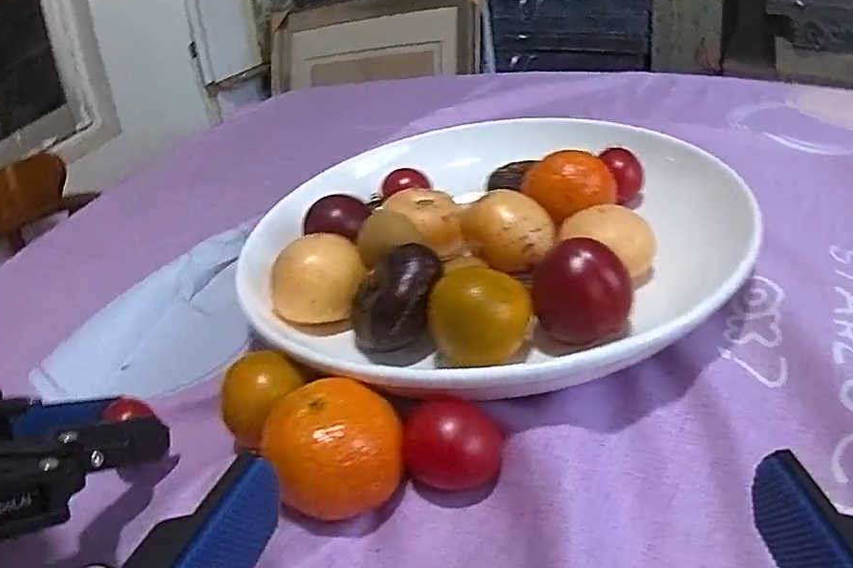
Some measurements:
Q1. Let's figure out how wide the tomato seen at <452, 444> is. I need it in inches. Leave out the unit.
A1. 1.3

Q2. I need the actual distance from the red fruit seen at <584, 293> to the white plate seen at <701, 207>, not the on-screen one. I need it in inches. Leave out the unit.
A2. 4.6

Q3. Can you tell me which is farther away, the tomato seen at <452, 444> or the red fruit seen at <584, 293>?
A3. red fruit

